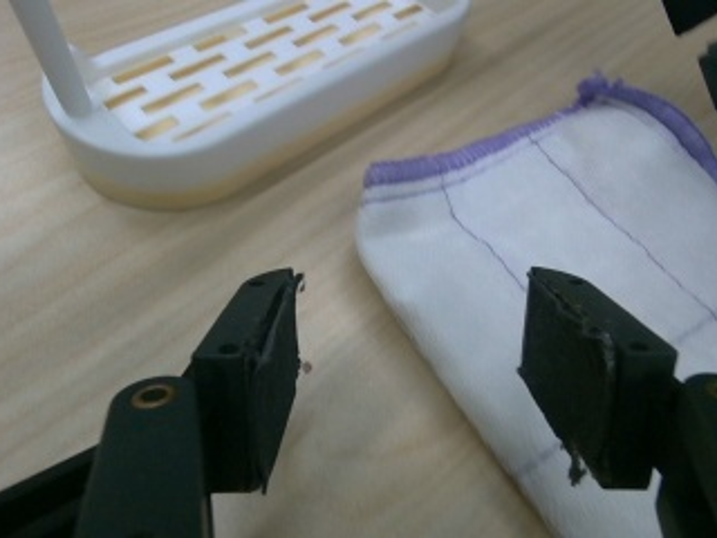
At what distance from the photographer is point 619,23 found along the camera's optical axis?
9.75 inches

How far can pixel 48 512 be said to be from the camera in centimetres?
6.0

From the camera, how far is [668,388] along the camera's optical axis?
66 mm

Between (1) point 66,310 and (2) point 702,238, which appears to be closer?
(1) point 66,310

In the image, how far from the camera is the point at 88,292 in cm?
13.9

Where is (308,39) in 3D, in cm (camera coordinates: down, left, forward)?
(-9.0, 2.0, 19.0)

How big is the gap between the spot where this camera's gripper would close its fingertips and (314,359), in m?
0.04

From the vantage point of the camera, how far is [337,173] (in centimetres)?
17.2

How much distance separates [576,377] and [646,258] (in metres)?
0.11

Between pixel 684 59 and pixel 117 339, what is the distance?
281 mm

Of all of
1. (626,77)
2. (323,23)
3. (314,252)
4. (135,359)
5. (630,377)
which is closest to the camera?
(630,377)

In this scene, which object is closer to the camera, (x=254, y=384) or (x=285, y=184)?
(x=254, y=384)

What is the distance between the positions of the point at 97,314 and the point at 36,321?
0.01 m

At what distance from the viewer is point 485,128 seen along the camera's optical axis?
19.4 centimetres

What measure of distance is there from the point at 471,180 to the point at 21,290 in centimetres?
14.0

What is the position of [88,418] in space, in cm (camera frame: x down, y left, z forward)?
(3.7, 6.7, 12.2)

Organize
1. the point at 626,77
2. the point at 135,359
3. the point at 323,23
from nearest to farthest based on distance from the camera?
the point at 135,359, the point at 323,23, the point at 626,77

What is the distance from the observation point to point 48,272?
0.461ft

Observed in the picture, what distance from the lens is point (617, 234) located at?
0.535 ft

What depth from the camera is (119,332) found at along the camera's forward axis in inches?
5.27

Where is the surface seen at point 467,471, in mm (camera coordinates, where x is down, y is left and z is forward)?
(53, -28, 125)

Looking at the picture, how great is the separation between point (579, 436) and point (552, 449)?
0.06 meters

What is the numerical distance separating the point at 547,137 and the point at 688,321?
7.9cm

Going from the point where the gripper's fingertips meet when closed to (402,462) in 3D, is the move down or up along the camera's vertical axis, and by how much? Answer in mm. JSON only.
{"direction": "down", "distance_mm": 42}

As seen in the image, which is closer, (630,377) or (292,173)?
(630,377)

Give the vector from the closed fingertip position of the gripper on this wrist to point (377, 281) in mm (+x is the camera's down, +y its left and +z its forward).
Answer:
(-4, 7, 35)

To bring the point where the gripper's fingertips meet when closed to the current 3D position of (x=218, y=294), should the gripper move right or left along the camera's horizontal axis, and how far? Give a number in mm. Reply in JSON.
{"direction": "left", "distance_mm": 54}
